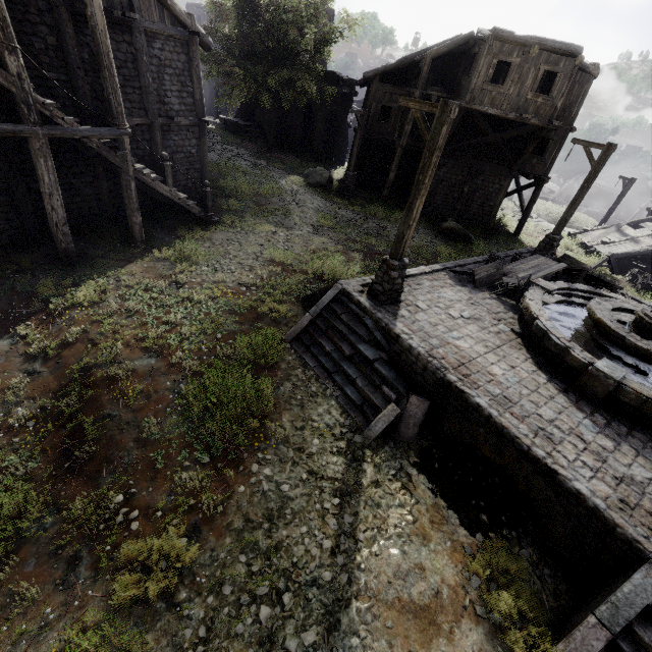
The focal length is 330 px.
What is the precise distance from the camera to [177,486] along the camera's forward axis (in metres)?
5.84

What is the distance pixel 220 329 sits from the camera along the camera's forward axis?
928cm

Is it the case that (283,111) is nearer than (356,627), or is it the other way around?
(356,627)

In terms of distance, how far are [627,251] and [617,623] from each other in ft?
77.6

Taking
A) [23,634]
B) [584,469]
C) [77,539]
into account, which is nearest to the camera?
[23,634]

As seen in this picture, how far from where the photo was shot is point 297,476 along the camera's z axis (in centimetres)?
639

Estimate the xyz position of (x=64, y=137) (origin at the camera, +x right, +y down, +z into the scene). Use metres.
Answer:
(-7.23, -5.23, 9.02)

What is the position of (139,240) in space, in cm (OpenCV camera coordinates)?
(-696, -317, 1213)

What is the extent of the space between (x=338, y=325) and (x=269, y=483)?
172 inches

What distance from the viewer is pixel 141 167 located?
11055 mm

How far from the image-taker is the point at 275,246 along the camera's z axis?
14.5 meters

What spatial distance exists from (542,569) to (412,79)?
2438 centimetres

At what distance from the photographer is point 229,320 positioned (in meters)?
9.69

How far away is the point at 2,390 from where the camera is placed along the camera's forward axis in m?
7.10

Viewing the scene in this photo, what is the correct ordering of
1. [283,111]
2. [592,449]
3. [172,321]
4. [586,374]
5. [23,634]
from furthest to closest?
[283,111] → [172,321] → [586,374] → [592,449] → [23,634]

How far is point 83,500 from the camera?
226 inches

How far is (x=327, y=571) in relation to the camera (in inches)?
206

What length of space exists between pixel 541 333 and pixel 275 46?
2494cm

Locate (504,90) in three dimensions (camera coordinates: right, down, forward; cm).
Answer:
(909, -1199, 1658)

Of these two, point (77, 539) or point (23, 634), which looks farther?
point (77, 539)

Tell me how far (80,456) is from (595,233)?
31.7 m

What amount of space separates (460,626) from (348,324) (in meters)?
6.21

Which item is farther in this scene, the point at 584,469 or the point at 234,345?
the point at 234,345
